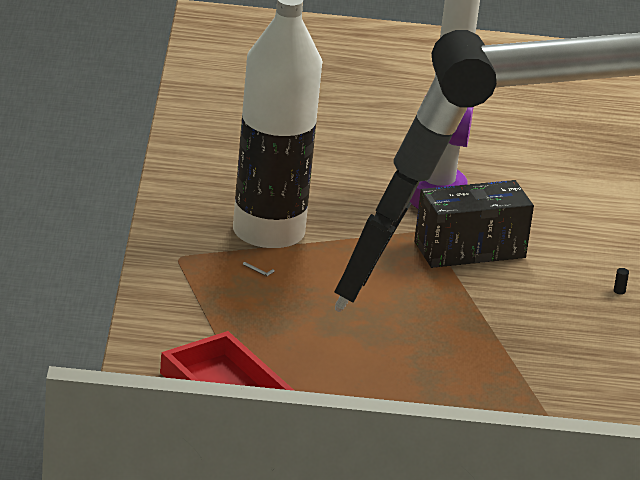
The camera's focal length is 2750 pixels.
Q1. What's the distance from my viewpoint to the spot at pixel (373, 79)?
A1. Roughly 12.0 feet.

Q2. What's the range from the camera to the bottle seen at (277, 132)?
A2. Somewhere near 10.5 feet.

Q3. Which has the larger depth value, the cap seen at (621, 281) or the spot at pixel (47, 410)?
A3. The cap seen at (621, 281).

Q4. How much depth separates the spot at pixel (619, 277) from the spot at pixel (116, 272)?
A4. Looks like 4.2 feet.

Q5. The bottle seen at (277, 132) is how far from the cap seen at (621, 281)?
A5. approx 1.5 feet

Q6. I need the actual distance from the box seen at (473, 223) to the spot at pixel (217, 343), not the on-screen one.
A6. ~1.2 feet

